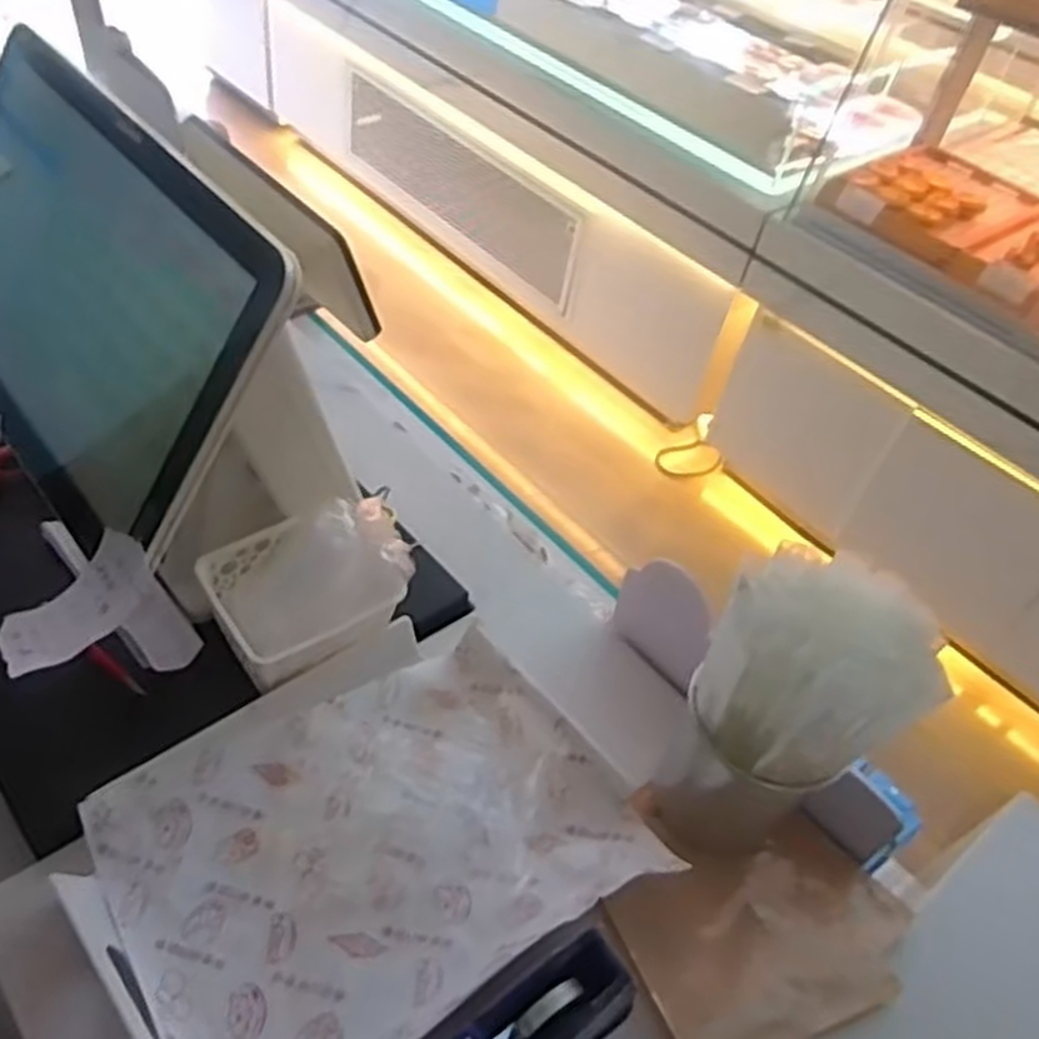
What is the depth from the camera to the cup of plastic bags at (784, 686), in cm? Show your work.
Opposite edges: (652, 807), (918, 600)
True size across the view ~ 24.2 cm
Apparent size = sqrt((918 - 652)**2 + (807 - 600)**2) = 337 px
Focal length ~ 890 px
Distance = focal length * true size / apparent size = 890 * 24.2 / 337 = 63.9 cm
